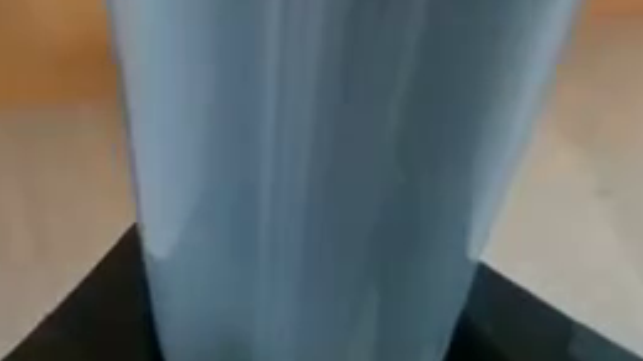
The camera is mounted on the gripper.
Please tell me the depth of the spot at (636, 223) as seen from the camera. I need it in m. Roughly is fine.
Its depth is about 0.18 m.

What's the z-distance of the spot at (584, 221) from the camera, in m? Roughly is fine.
Close to 0.17 m.

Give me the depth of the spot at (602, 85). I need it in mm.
Estimated at 197 mm.

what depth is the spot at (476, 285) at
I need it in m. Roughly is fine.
The depth is 0.09 m.

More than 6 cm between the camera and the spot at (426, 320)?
yes

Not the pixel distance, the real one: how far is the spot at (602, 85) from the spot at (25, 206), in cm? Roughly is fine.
13 cm or so.

